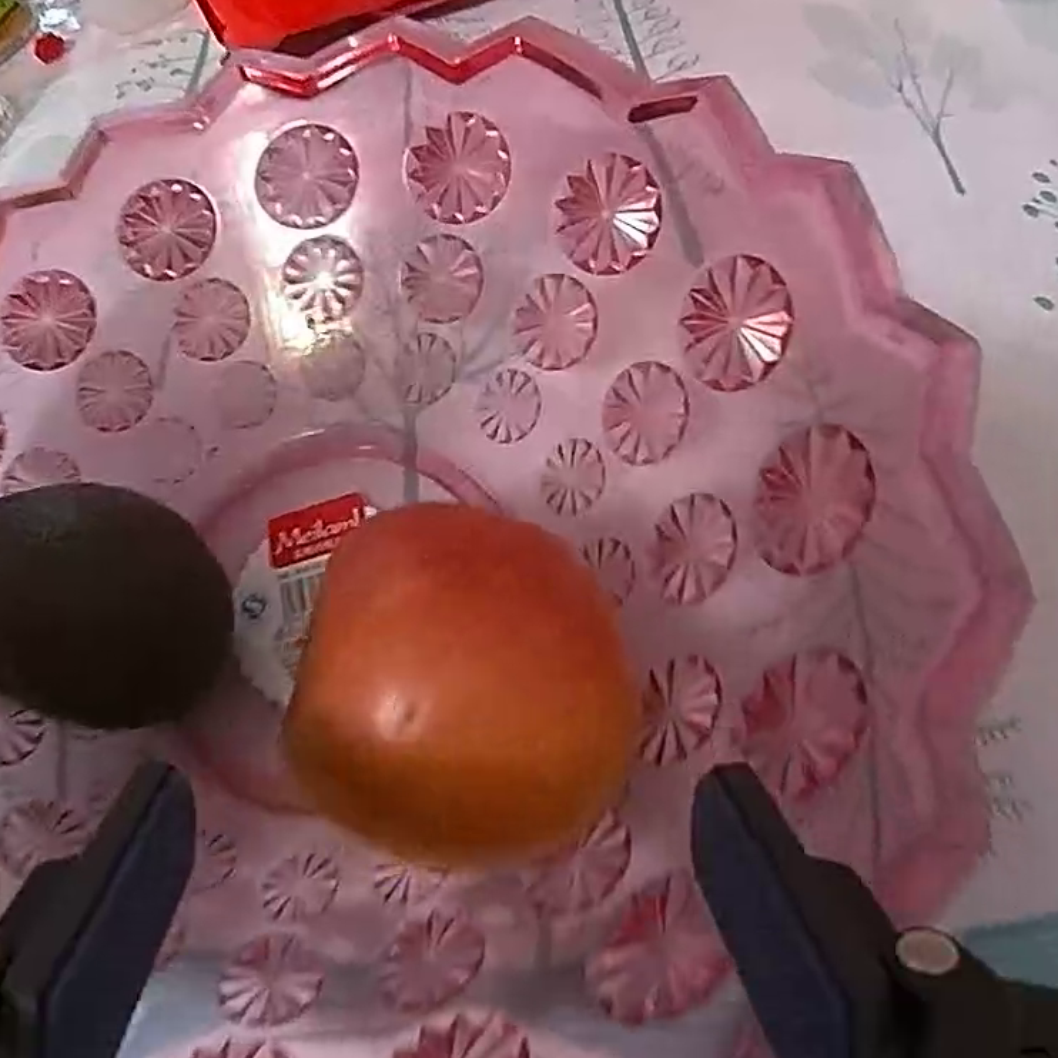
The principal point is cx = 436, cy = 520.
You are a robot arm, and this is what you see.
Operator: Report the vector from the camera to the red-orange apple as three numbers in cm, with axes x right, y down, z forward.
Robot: (0.3, 2.3, 13.6)
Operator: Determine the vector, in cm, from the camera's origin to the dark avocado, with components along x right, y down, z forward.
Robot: (-7.8, 1.3, 17.0)
